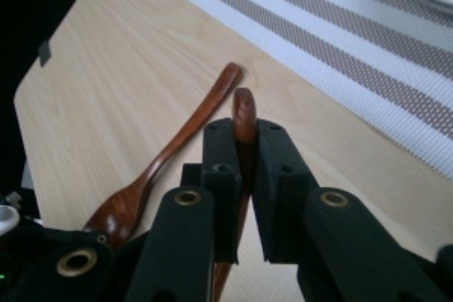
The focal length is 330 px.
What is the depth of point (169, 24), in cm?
30.2
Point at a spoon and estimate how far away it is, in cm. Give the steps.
Position in the image: (114, 221)
Opposite edges: (105, 233), (238, 66)
Size in the image = √((238 − 105)² + (233 − 66)²) = 213 px
True size ≈ 15.5 cm
Depth = focal length × true size ÷ size in the image = 330 × 15.5 ÷ 213 = 24.0 cm
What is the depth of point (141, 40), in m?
0.32
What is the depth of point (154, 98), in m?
0.28
